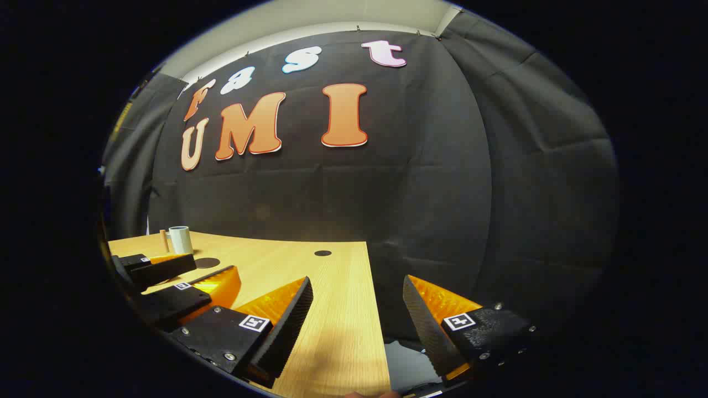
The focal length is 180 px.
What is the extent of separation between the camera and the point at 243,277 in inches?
11.88

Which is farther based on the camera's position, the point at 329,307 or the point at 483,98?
the point at 483,98

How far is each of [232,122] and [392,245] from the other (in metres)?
0.909

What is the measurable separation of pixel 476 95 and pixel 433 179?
19.42 inches

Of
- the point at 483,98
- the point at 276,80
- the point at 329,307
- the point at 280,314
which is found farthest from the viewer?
the point at 276,80

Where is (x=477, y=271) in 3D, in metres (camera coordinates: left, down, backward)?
(-0.519, 0.326, -0.574)

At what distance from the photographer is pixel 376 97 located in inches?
21.39

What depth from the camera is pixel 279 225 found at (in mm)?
640

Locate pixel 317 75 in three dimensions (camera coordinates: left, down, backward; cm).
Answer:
(16.2, -60.6, -53.7)

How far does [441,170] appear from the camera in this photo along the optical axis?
0.560 meters

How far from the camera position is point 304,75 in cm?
53.9

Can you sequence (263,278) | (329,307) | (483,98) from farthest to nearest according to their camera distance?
(483,98) → (263,278) → (329,307)

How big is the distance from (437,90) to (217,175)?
1015 millimetres

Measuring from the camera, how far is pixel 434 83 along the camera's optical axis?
509mm

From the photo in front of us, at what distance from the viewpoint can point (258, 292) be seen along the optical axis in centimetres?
25.3

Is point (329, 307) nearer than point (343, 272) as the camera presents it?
Yes

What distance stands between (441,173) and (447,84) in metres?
0.454

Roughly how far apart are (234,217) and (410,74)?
1.015m

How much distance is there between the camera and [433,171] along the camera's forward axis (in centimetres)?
57.2

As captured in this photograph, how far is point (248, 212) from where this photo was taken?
2.078 ft

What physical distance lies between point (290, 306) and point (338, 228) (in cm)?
54.1

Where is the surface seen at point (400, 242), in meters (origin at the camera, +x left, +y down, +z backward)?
(-0.165, 0.164, -0.627)

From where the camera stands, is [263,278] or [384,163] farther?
[384,163]
